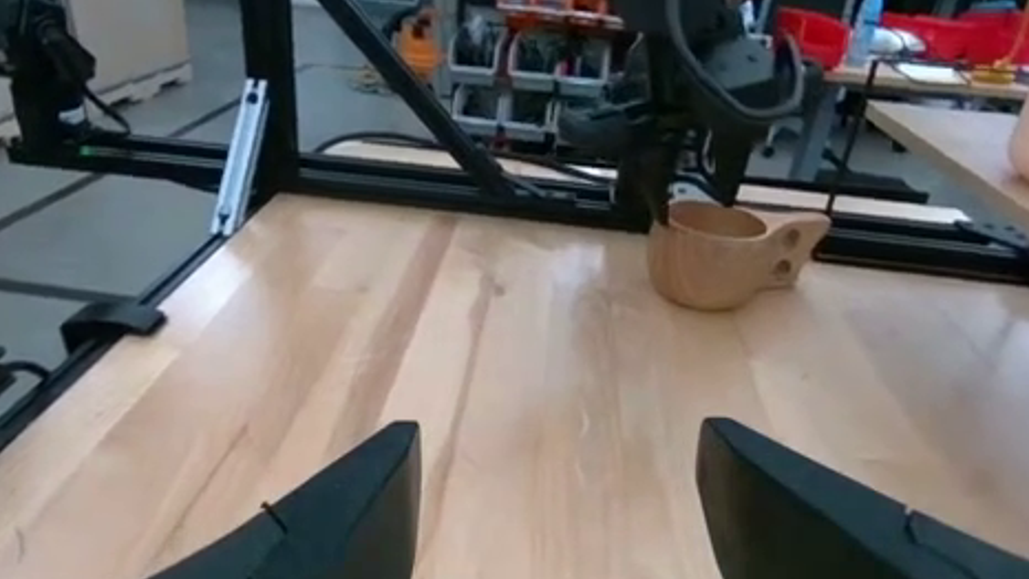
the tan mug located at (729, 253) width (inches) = 3.2
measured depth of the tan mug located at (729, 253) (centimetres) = 52.9
